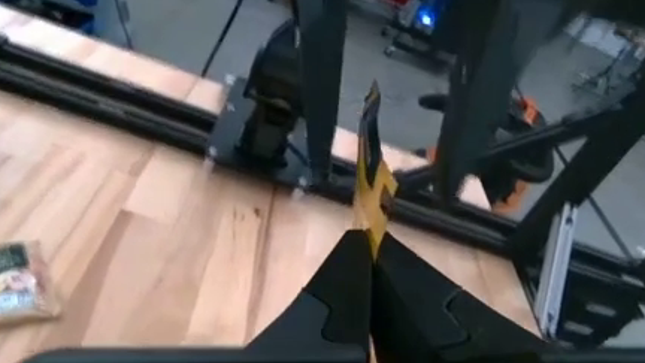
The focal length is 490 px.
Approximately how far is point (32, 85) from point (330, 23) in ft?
1.691

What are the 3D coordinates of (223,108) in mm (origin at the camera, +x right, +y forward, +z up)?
(-126, 614, 93)

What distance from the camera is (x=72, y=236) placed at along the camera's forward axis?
412 mm

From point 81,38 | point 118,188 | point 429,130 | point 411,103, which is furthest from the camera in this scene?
point 411,103

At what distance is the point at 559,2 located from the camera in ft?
0.396

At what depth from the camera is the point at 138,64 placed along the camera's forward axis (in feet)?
2.152

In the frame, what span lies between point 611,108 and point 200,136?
45.7cm

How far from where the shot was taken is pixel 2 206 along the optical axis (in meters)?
0.408

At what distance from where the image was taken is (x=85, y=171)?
0.476 metres

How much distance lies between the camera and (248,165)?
1.815 ft

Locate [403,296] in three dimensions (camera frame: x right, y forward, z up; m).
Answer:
(0.012, 0.073, -0.017)

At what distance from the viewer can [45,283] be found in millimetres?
368

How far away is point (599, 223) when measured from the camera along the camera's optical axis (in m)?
2.910

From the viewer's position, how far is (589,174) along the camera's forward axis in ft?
1.838

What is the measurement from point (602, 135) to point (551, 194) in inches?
3.77

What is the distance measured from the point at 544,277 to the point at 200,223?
412 millimetres

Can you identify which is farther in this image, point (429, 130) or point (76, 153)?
point (429, 130)

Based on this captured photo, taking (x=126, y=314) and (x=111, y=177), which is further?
(x=111, y=177)

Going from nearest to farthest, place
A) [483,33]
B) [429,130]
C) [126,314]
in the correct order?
1. [483,33]
2. [126,314]
3. [429,130]

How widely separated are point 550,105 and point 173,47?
2862 millimetres

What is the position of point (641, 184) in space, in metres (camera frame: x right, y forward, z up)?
(2.434, 3.652, -0.022)

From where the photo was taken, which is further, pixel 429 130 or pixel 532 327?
pixel 429 130

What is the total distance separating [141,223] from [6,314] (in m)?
0.138
